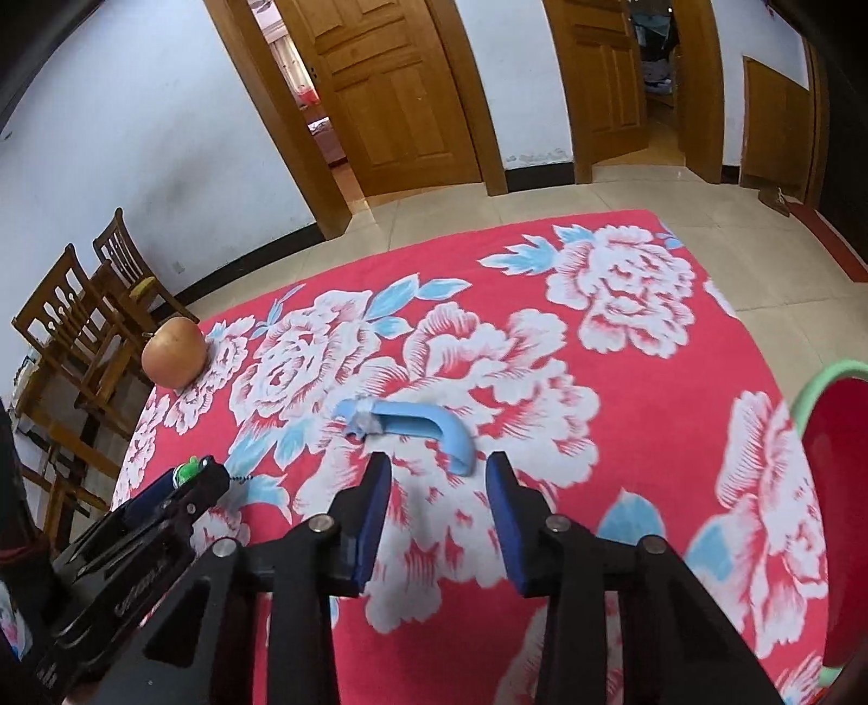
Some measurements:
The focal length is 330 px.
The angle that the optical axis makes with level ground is 47 deg.
